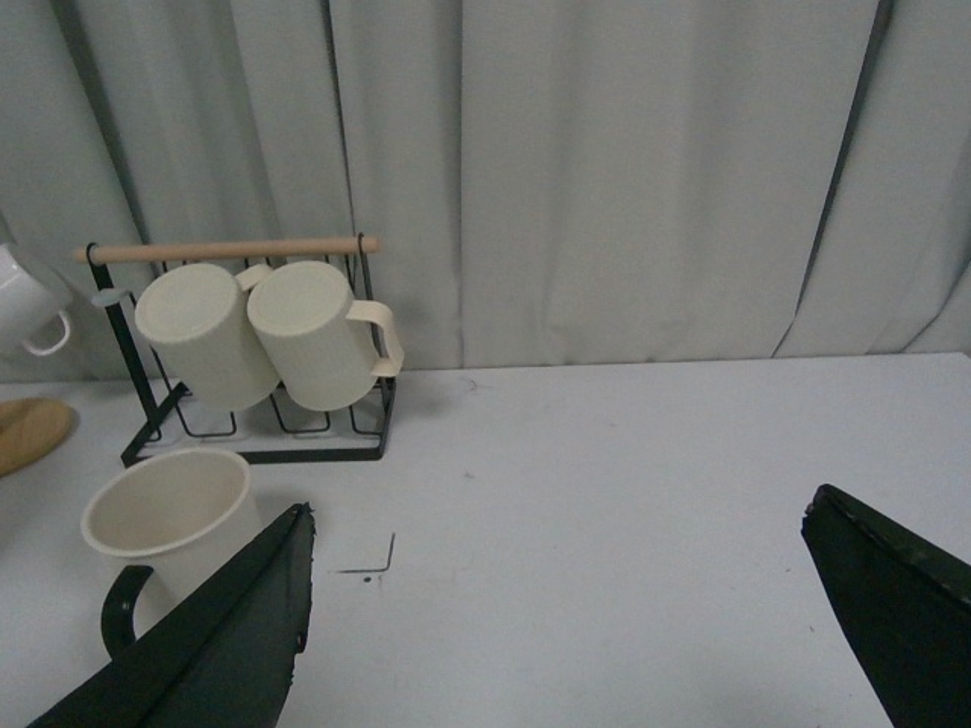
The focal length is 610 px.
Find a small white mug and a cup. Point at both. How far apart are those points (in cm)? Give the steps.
Small white mug: pixel (35, 296), depth ~ 49.0 cm
Cup: pixel (308, 319), depth ~ 42.3 cm
Difference in the image plane ~ 24.6 cm
Depth difference = 49.0 - 42.3 = 6.7 cm
Total distance = sqrt(difference in the image plane**2 + depth difference**2) = sqrt(24.6**2 + 6.7**2) = 25.5 cm
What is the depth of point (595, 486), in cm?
49.3
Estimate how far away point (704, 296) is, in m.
0.60
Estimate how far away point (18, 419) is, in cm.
57.0
